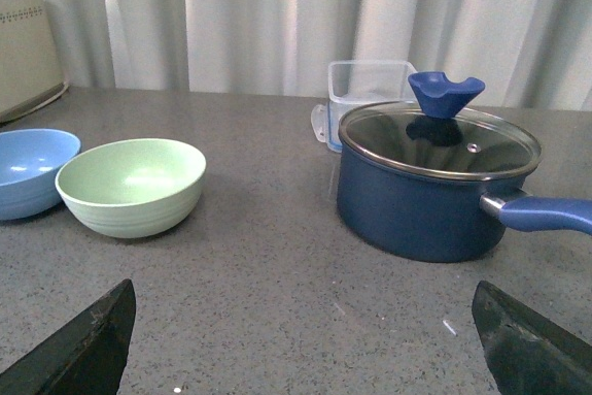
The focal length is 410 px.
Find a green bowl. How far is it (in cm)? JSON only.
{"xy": [131, 189], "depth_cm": 44.0}
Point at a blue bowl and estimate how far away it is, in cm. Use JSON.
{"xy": [16, 168], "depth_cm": 46.5}
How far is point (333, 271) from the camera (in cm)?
34.4
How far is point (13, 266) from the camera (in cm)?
34.9
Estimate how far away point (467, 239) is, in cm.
33.7
